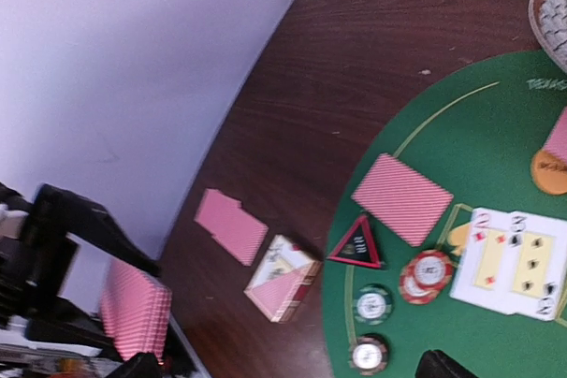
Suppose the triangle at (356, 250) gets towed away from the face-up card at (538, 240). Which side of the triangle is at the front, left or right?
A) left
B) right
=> A) left
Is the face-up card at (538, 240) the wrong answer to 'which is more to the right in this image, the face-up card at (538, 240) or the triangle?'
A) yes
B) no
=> B) no
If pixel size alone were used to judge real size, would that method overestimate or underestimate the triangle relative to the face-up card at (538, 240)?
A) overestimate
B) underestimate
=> B) underestimate
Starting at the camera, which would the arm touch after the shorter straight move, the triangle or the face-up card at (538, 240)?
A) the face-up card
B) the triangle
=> A) the face-up card
